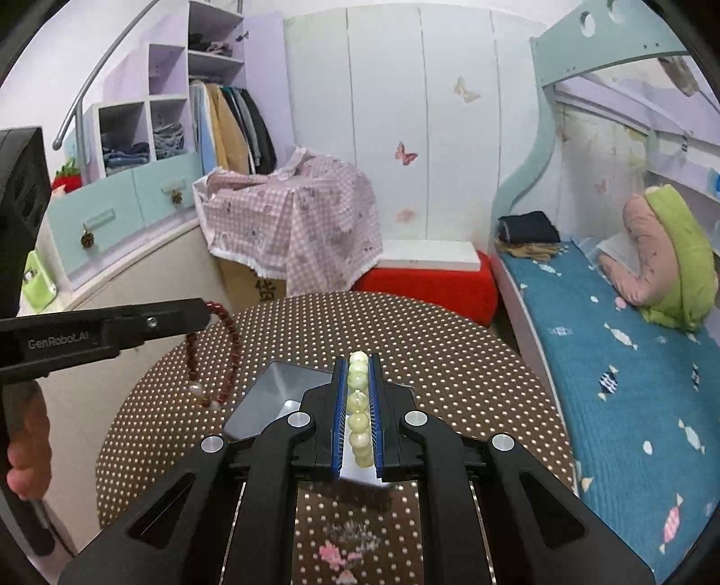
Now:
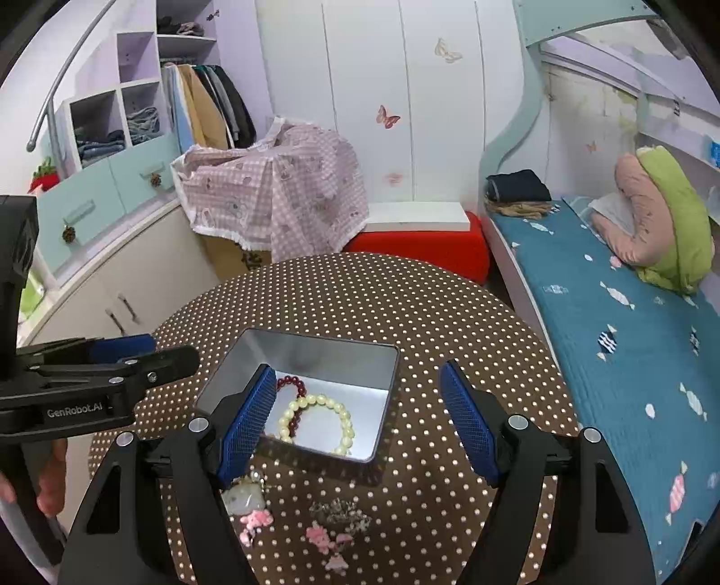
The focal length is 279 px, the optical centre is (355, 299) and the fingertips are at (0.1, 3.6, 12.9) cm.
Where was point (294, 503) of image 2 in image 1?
[309, 524]
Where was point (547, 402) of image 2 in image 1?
[545, 441]
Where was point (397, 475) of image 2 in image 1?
[406, 502]
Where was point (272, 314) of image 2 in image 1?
[283, 348]
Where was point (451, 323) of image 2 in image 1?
[460, 366]
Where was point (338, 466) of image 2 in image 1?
[351, 491]
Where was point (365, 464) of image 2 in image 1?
[377, 490]
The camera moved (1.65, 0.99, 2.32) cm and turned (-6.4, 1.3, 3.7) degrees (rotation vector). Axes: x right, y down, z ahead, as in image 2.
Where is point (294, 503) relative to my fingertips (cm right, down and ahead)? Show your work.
Same point in image 1: (309, 524)
Lens distortion: too large to triangulate
Depth by eye ≈ 17.4 cm
Right of the camera ≈ -4.8 cm
Down from the camera ≈ 16.2 cm
Offset = (right, down, depth) − fingertips = (-4.8, 16.2, 17.4) − (0.1, 3.6, 12.9) = (-4.9, 12.6, 4.5) cm
Between the fingers? no
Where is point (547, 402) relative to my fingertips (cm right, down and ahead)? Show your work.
Same point in image 1: (545, 441)
Lens distortion: too large to triangulate
Depth by eye ≈ 20.5 cm
Right of the camera ≈ 18.4 cm
Down from the camera ≈ 9.8 cm
Offset = (right, down, depth) − fingertips = (18.4, 9.8, 20.5) − (0.1, 3.6, 12.9) = (18.3, 6.2, 7.6) cm
Between the fingers? no
